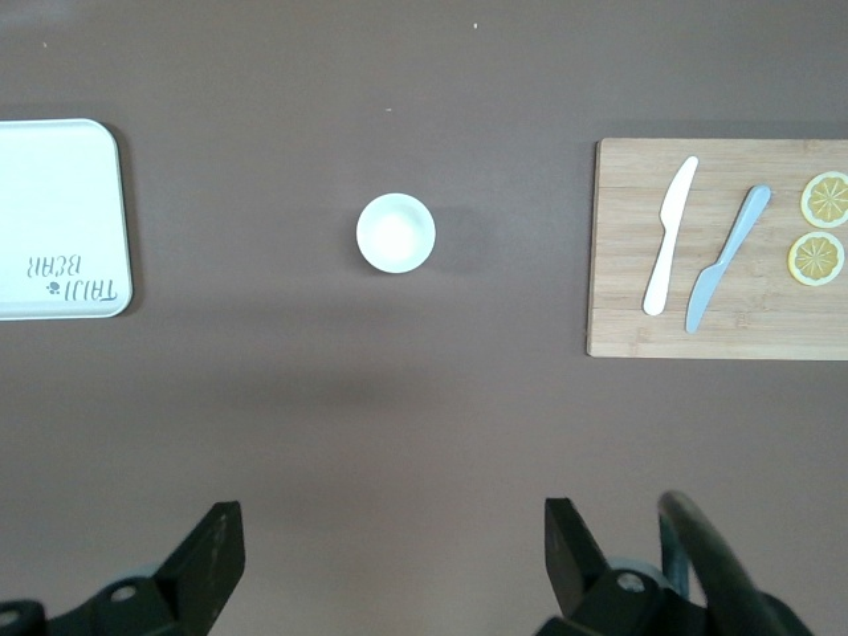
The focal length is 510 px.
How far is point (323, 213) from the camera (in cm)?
57.7
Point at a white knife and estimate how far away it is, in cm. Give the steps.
Position in the image: (679, 191)
Edges: (649, 314), (685, 161)
Size in pixels = √((685 - 649)² + (314 - 161)²) = 157 px
Actual size ≈ 16.8 cm
Distance = focal length · actual size / size in pixels = 510 · 16.8 / 157 = 54.6 cm
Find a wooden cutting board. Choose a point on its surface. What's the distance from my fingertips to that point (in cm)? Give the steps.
Where the fingertips would meet: pixel (393, 506), depth ≈ 16.4 cm
Wooden cutting board: pixel (763, 314), depth ≈ 56.4 cm
Ahead = object depth - fingertip depth = 56.4 - 16.4 = 40.0 cm
Right of the fingertips ≈ 38.5 cm
Down from the fingertips ≈ -6.6 cm
Distance = √(ahead² + right² + down²) = √(40.0² + 38.5² + (-6.6)²) = 55.9 cm
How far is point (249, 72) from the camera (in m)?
0.557
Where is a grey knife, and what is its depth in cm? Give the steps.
Position in the image: (758, 198)
Edges: (685, 324), (764, 185)
Size in pixels = √((764 - 685)² + (324 - 185)²) = 160 px
Actual size ≈ 16.7 cm
Distance = focal length · actual size / size in pixels = 510 · 16.7 / 160 = 53.2 cm
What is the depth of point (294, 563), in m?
0.634
